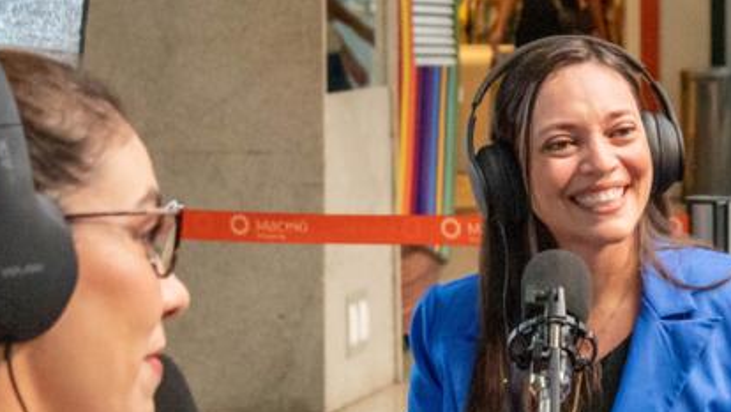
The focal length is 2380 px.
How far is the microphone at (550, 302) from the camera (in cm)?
239.1
